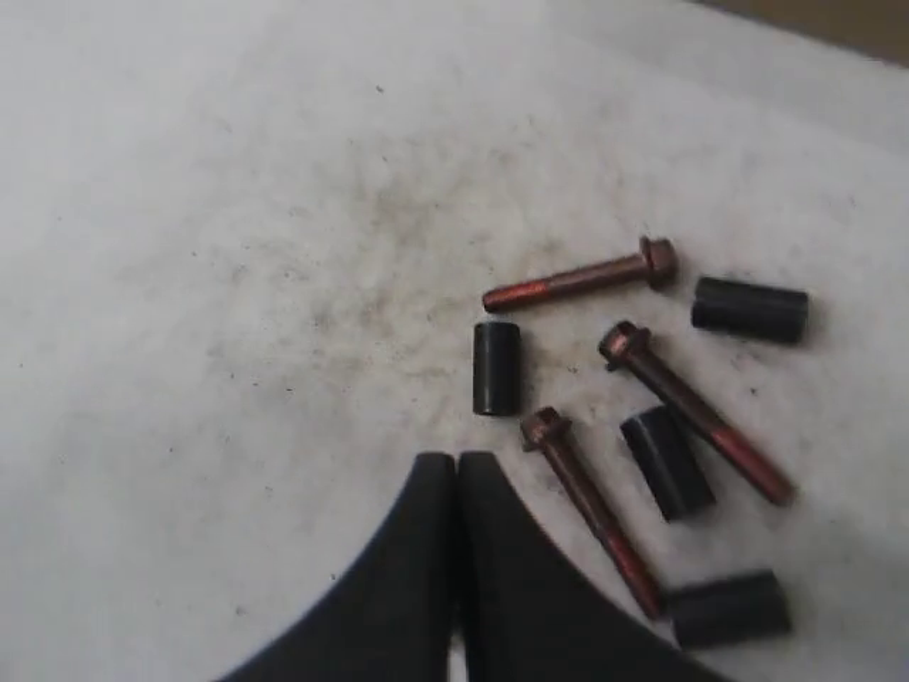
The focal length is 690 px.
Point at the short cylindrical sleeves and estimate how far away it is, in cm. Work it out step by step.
Location: (496, 367)
Endpoints: (497, 321), (497, 417)
Size in the image = 417 - 321 = 96 px
True size ≈ 3.5 cm
Distance = focal length × true size / size in the image = 690 × 3.5 / 96 = 25.2 cm
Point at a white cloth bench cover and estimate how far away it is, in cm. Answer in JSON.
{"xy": [215, 213], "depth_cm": 34.8}
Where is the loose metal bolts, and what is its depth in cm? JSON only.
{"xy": [583, 279], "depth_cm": 25.5}
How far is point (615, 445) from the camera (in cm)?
24.6
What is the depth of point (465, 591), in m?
0.100
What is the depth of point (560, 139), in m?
0.282
